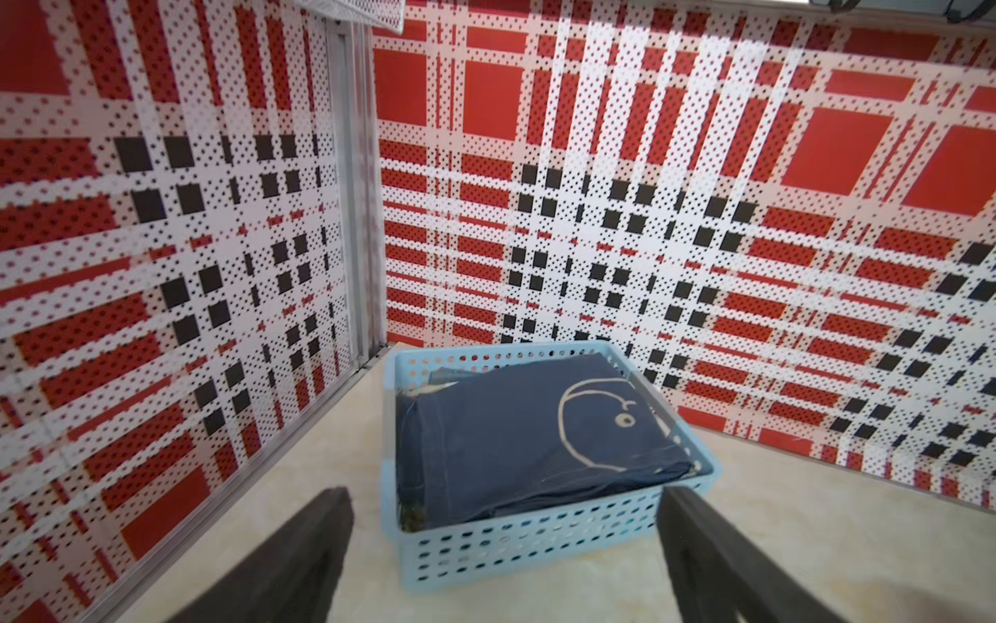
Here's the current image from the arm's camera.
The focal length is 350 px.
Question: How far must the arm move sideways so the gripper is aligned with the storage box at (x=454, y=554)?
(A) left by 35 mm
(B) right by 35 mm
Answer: (A) left by 35 mm

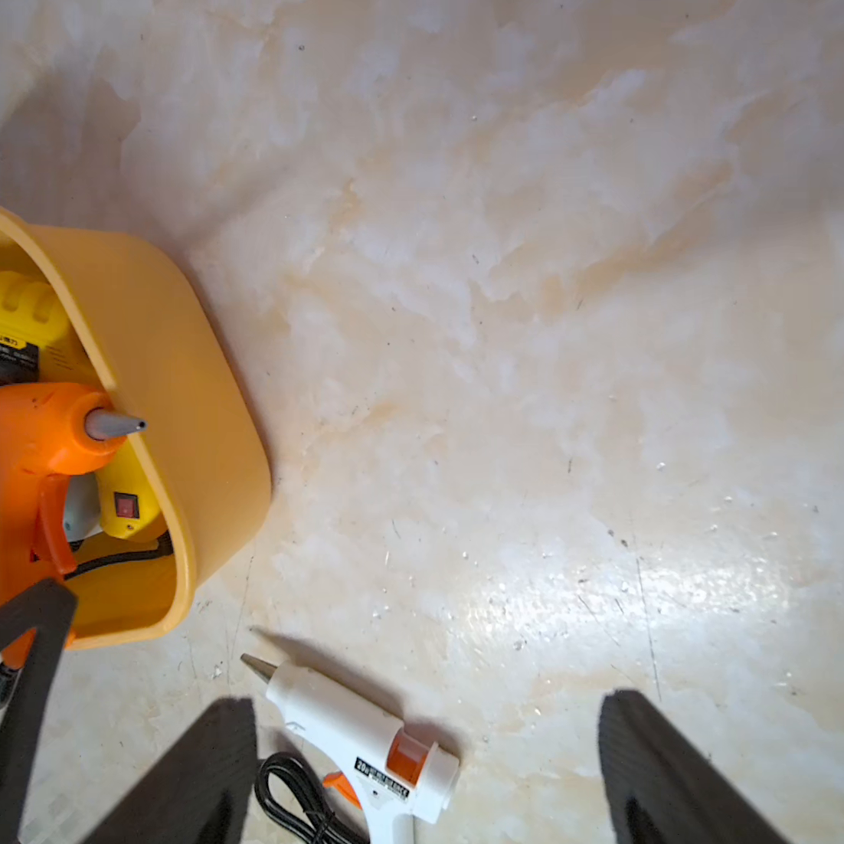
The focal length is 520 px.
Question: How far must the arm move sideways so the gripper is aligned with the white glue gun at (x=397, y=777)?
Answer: Left by 11 mm.

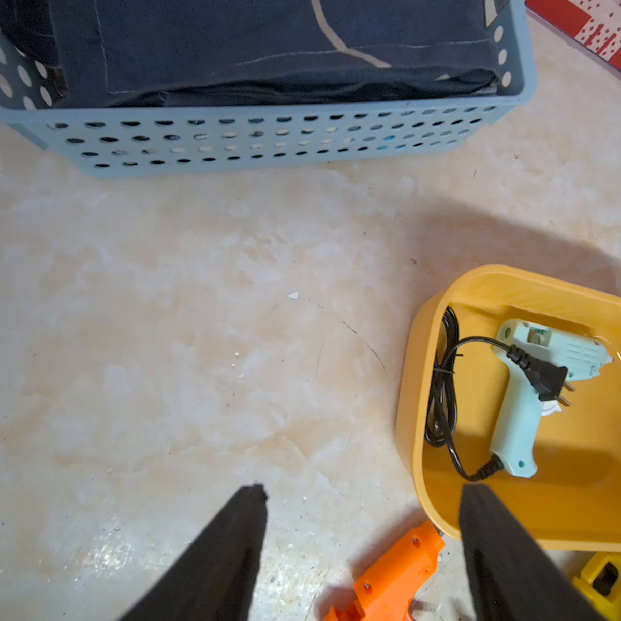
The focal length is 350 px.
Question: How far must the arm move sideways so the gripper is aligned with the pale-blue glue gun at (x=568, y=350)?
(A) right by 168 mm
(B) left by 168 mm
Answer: (A) right by 168 mm

